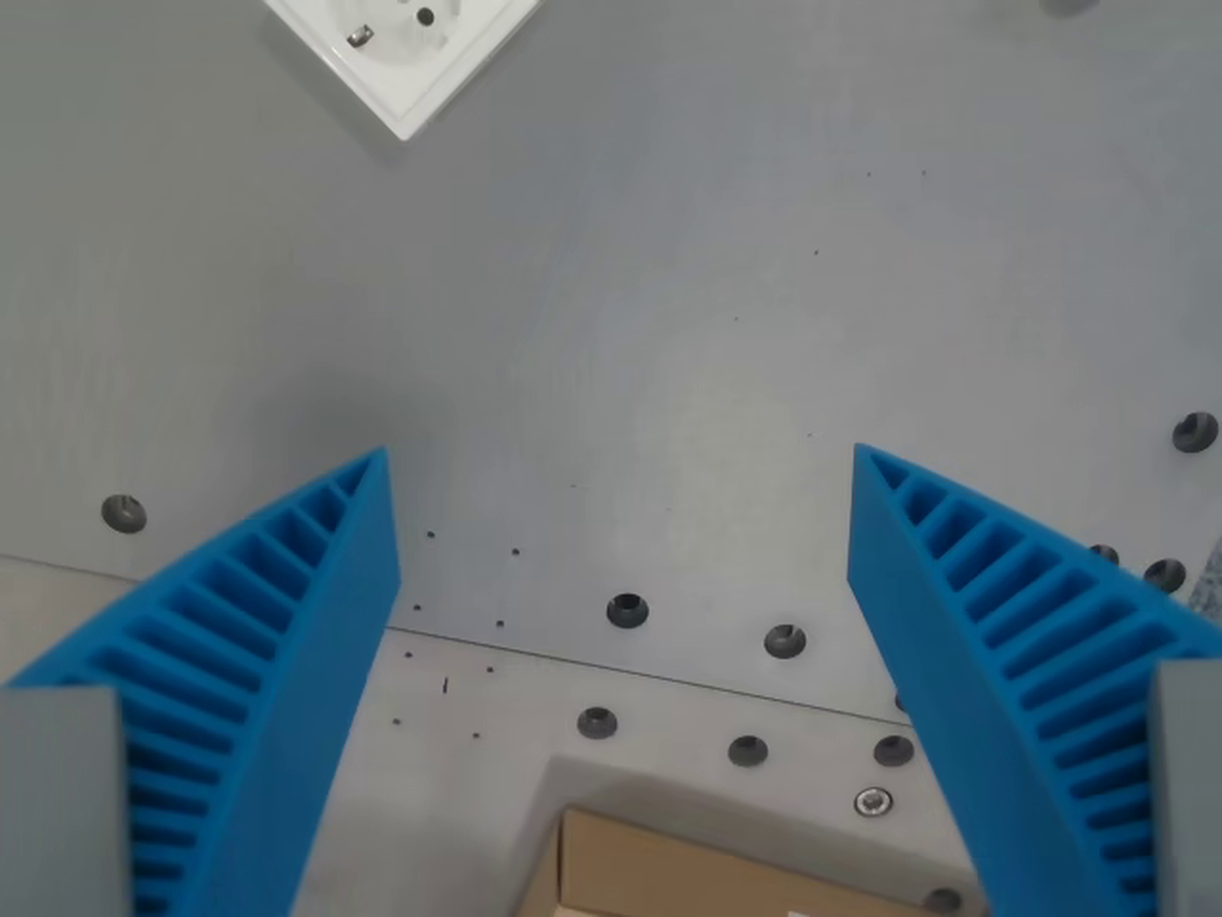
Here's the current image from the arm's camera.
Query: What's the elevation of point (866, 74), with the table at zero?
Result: 0.0 cm
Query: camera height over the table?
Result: 42.3 cm
